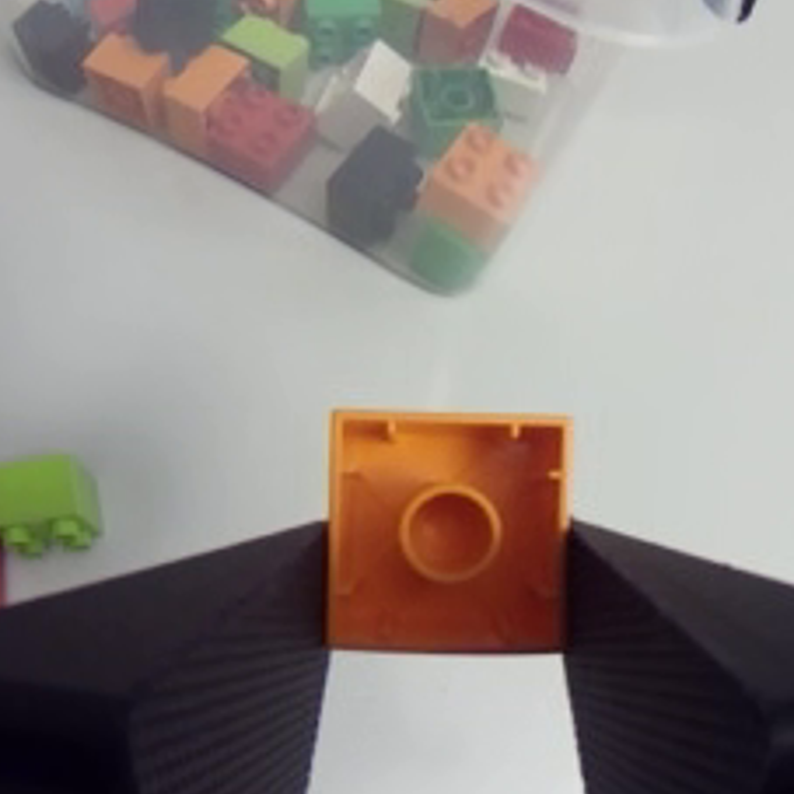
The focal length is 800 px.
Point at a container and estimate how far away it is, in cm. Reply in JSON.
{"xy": [362, 61], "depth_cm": 20.1}
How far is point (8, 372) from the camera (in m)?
0.253
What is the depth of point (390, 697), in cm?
23.0
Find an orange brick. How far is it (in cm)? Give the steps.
Pixel: (445, 522)
Edge pixels: (449, 417), (449, 648)
Apparent span = 648 - 417 = 231 px
True span ~ 2.9 cm
Depth = focal length * true span / apparent span = 800 * 2.9 / 231 = 10.0 cm
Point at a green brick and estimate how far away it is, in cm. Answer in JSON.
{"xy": [36, 494], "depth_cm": 20.8}
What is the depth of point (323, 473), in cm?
25.9
